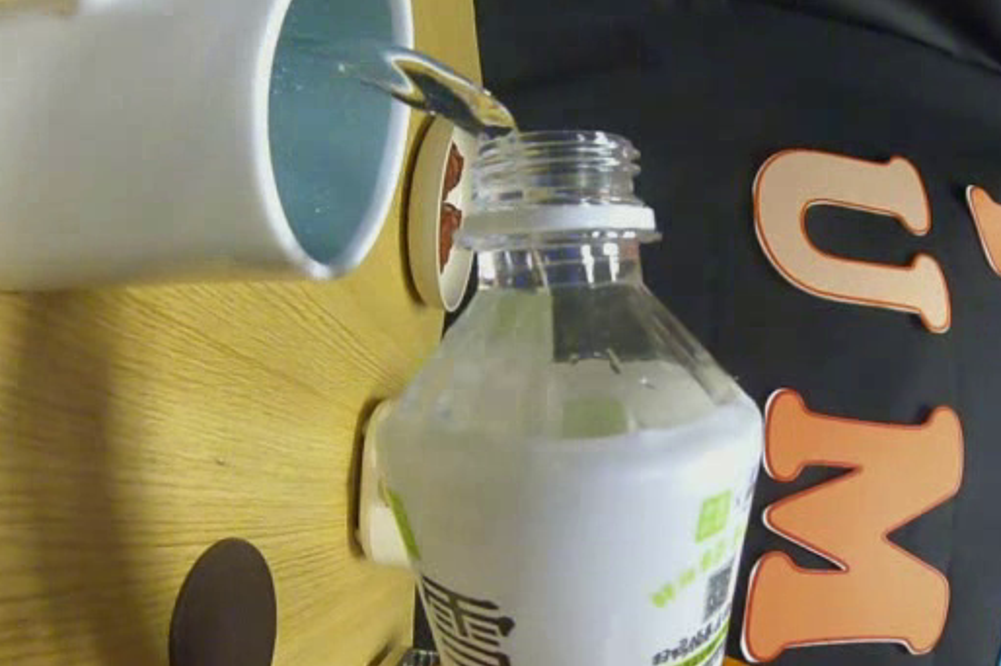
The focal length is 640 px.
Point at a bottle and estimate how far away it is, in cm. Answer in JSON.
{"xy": [573, 425], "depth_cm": 7.7}
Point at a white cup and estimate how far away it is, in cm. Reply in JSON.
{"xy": [133, 137], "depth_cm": 4.6}
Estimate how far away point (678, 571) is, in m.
0.084
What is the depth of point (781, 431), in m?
0.732
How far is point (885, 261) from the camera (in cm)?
83.4
